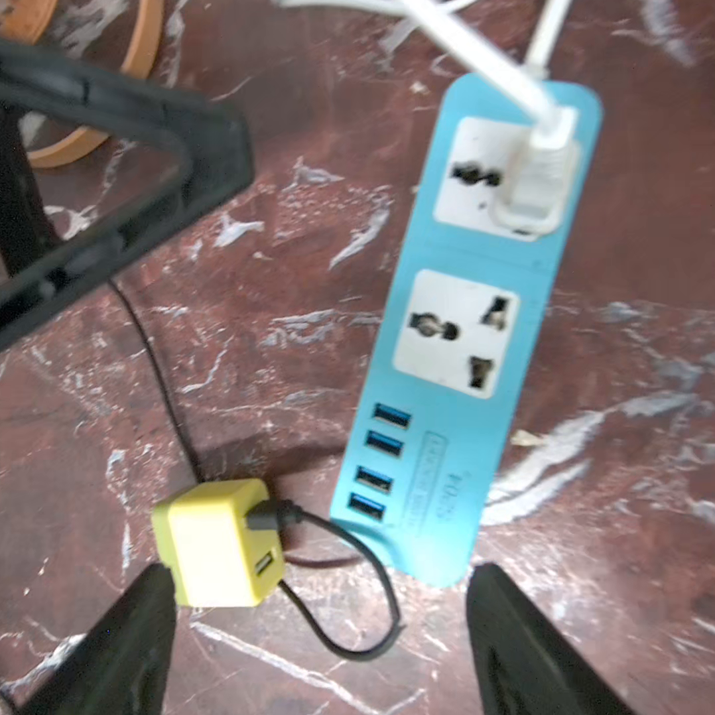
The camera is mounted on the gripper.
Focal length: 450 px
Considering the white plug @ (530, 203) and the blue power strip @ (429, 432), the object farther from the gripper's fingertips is the white plug.
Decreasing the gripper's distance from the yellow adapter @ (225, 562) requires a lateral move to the left.
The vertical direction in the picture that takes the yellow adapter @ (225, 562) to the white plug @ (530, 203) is up.
